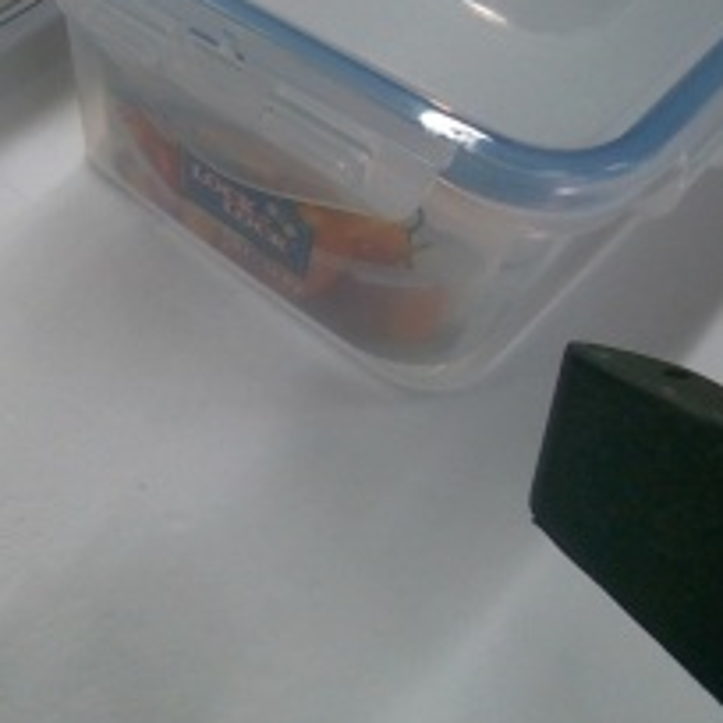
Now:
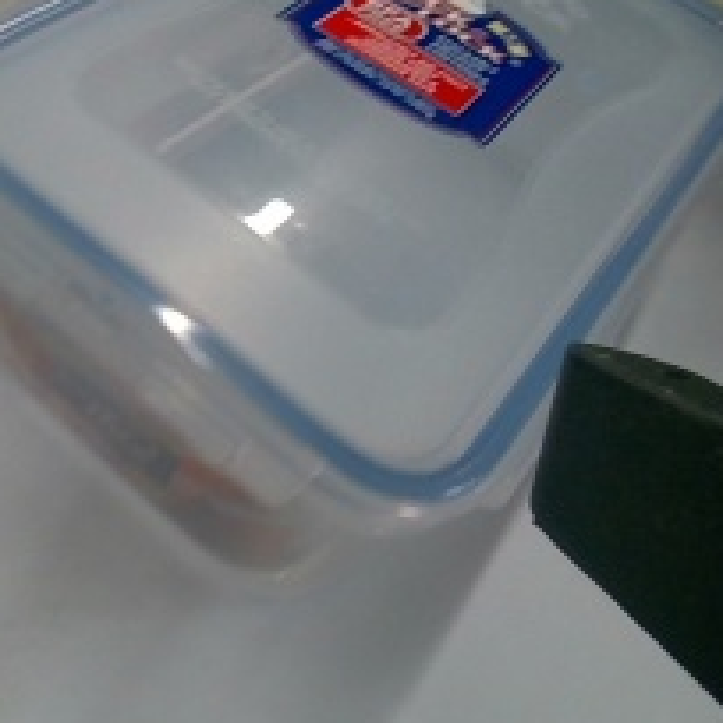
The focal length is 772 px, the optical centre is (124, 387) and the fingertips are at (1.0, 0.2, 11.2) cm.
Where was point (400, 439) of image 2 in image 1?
[554, 129]
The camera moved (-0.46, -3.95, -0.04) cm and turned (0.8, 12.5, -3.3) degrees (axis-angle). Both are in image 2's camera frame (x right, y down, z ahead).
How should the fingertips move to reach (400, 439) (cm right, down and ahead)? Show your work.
Same point in image 1: (554, 129)
Lens distortion: small
Corrected for the turn = (554, 129) rotated by (-0.8, -12.5, 3.3) degrees = (365, 182)
Parallax in y = 182 - 439 = -257 px
Pixels from centre = 182 - 387 = -205 px
Depth = (focal length * move down - pixels from centre * move ahead) / parallax = (772 * (-3.95) - (-205) * (-0.04)) / (-257) = (-3049.4 - 8.2) / (-257) = -3057.6 / (-257) = 11.9 cm
Right of the camera = (x - centre x) * depth / focal length = (400 - 124) * 11.9 / 772 = 4.3 cm
Down from the camera = (y - centre y) * depth / focal length = (439 - 387) * 11.9 / 772 = 0.8 cm
From the fingertips = (right, down, depth) - fingertips = (4.3, 0.8, 11.9) - (1.0, 0.2, 11.2) = (3.3, 0.6, 0.7) cm
Would closing now pinch that exact spot? maybe
